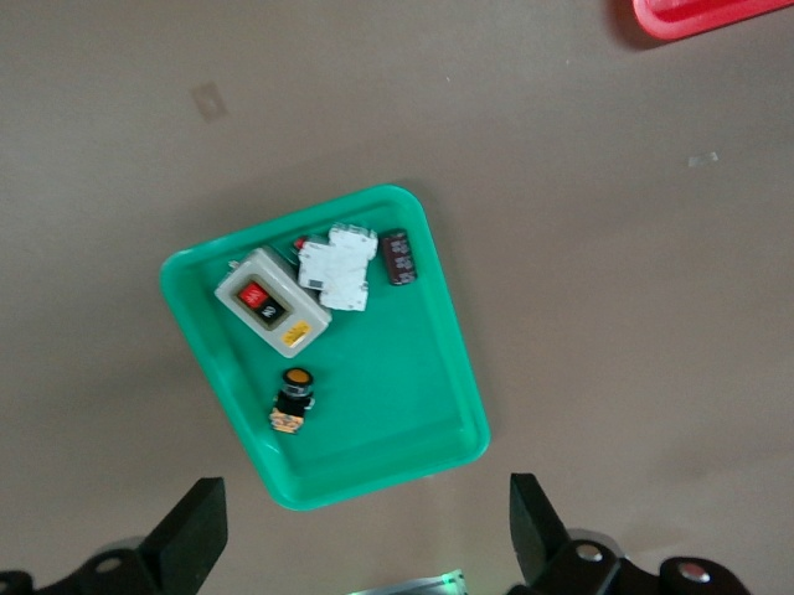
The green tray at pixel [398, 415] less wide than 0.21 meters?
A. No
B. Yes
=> A.
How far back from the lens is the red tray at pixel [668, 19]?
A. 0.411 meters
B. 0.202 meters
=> A.
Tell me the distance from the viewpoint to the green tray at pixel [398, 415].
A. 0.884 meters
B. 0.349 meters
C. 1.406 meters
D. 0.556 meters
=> D.
